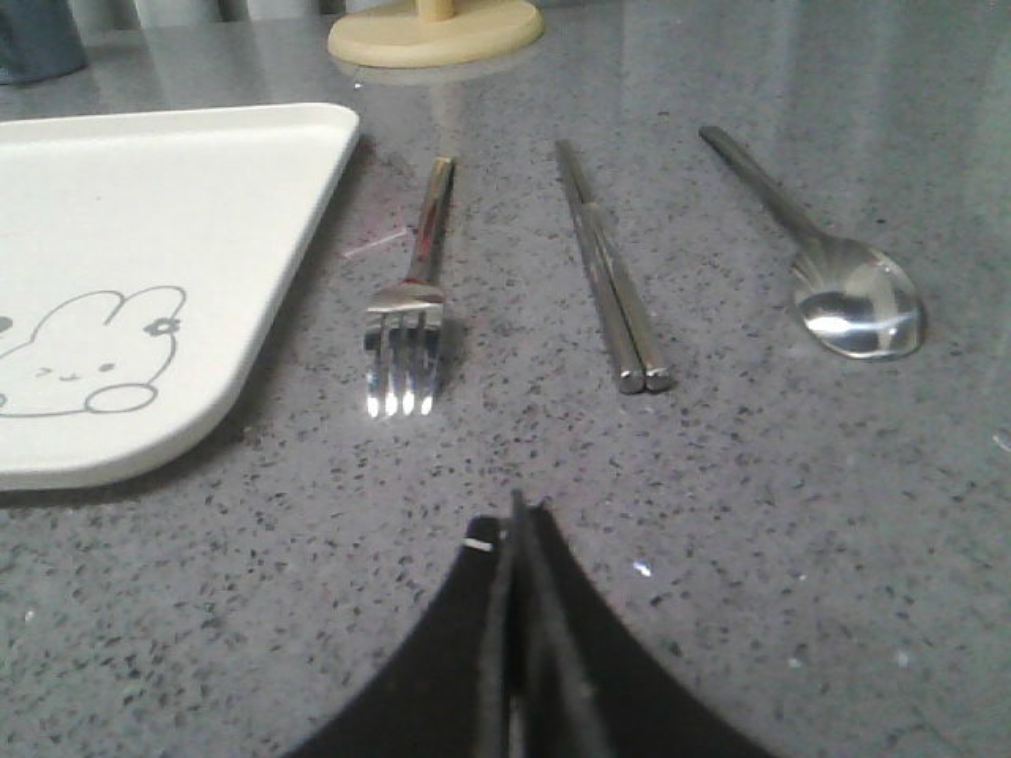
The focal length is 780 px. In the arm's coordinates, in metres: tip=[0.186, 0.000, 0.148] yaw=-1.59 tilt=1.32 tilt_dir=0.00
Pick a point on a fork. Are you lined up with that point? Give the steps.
Fork: pixel (409, 308)
Going straight down, the gripper lands at: (546, 728)
Gap right in the image ≈ -0.033 m
Gap up in the image ≈ 0.123 m
Image right, in the arm's axes = (cos(yaw), sin(yaw)) = (cos(-1.59), sin(-1.59)) = (-0.019, -1.000)
Image up, in the arm's axes = (-sin(yaw), cos(yaw)) = (1.000, -0.019)
Move = gap right · image right + gap up · image up = -0.033 · (-0.019, -1.000) + 0.123 · (1.000, -0.019) = (0.124, 0.031) m
Target = tip + move = (0.186, 0.000) + (0.124, 0.031) = (0.310, 0.031) m
Length of the move = √(0.124² + 0.031²) = 0.128 m
Lined up (within 0.02 m)? 0.128 ≥ 0.02, so no
